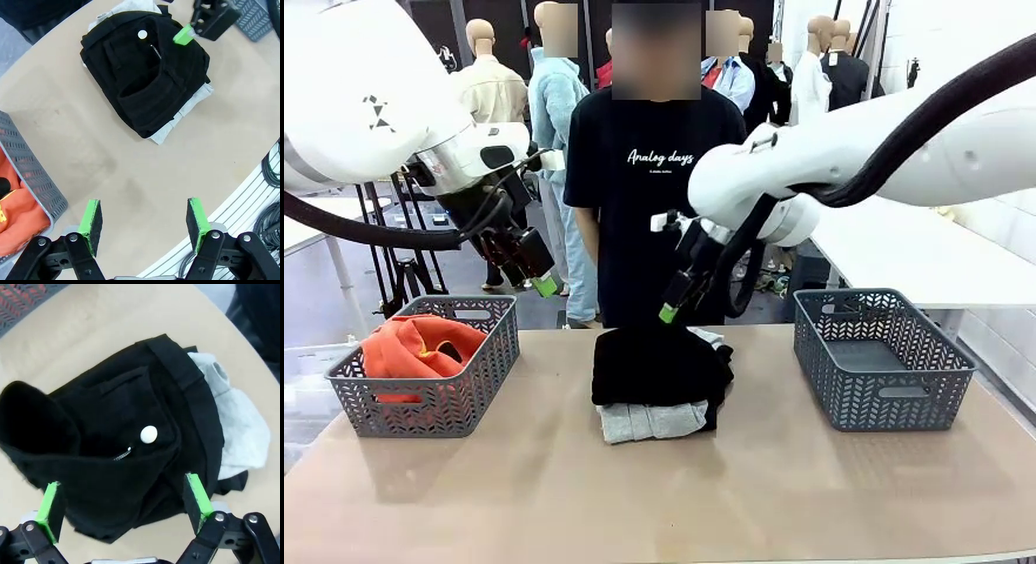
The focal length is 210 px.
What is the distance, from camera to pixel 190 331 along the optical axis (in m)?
0.314

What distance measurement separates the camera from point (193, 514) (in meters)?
0.111

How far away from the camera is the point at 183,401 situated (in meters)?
0.227

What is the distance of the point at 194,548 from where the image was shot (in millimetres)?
74

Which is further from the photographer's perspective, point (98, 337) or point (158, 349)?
point (98, 337)

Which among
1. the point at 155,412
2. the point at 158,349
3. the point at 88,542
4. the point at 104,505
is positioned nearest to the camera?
the point at 104,505

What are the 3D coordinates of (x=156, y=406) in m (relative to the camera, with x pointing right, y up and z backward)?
(0.016, 0.017, -0.210)

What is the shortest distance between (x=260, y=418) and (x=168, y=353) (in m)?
0.165

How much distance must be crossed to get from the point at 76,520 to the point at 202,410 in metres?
0.170

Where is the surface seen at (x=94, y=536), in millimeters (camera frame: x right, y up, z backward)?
(-47, -117, -198)

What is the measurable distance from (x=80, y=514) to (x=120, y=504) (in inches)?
1.59

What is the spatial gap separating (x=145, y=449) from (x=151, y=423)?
0.087 feet

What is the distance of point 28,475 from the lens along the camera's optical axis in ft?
0.487

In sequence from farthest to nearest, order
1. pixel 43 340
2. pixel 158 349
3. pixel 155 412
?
pixel 43 340, pixel 158 349, pixel 155 412

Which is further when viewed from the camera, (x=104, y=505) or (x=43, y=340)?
(x=43, y=340)

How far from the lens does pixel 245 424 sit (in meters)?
0.250

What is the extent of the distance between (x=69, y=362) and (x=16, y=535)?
0.297m

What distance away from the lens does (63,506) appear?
0.124 meters

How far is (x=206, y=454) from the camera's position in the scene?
21.9 cm

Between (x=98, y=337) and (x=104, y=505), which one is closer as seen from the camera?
(x=104, y=505)

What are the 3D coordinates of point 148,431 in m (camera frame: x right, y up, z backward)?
(0.008, -0.007, -0.207)

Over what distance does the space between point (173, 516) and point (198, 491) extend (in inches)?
8.44

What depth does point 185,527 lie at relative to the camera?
0.299 meters
